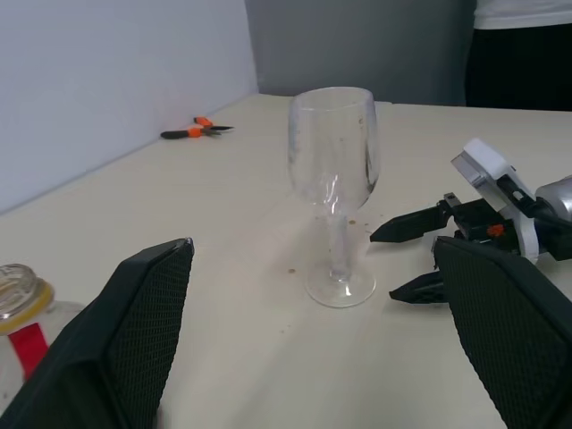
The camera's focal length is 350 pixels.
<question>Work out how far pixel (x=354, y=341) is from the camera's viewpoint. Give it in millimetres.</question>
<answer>~288 mm</answer>
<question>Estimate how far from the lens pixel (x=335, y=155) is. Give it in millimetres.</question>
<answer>~243 mm</answer>
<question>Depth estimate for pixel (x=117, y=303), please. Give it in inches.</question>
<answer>~2.5 in</answer>
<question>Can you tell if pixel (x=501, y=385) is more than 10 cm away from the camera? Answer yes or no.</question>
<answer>no</answer>
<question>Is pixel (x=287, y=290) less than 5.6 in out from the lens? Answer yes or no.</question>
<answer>no</answer>
